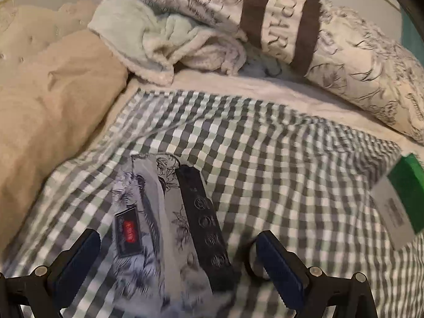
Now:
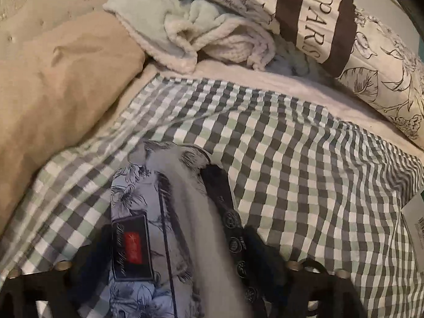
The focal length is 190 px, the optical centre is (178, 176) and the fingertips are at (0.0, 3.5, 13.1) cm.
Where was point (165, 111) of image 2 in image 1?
[145, 123]
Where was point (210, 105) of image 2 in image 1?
[182, 115]
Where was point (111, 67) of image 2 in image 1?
[100, 85]
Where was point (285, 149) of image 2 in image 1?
[244, 147]
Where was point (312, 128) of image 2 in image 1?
[270, 127]
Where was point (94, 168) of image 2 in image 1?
[90, 174]
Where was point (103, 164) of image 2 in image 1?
[97, 171]
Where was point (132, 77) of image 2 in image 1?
[118, 93]
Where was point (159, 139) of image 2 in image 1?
[139, 149]
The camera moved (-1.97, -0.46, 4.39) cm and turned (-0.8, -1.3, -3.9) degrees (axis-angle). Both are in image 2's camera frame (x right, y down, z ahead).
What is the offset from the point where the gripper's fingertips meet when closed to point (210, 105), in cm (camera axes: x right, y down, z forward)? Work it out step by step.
In image 1: (182, 115)
Lens distortion: too large to triangulate
Depth by eye ≈ 20.9 cm
Right of the camera ≈ 3.8 cm
Down from the camera ≈ -8.4 cm
From the fingertips = (right, down, depth) - fingertips = (3.8, -8.4, 20.9) - (0.0, 3.5, 13.1) = (3.8, -11.9, 7.8) cm
Would the fingertips close on that exact spot? no
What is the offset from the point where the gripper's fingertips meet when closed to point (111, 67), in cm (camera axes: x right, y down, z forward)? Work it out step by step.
In image 1: (100, 85)
Lens distortion: too large to triangulate
Depth by eye ≈ 22.1 cm
Right of the camera ≈ -9.2 cm
Down from the camera ≈ -15.3 cm
From the fingertips = (right, down, depth) - fingertips = (-9.2, -15.3, 22.1) - (0.0, 3.5, 13.1) = (-9.2, -18.8, 9.0) cm
Would the fingertips close on that exact spot? no
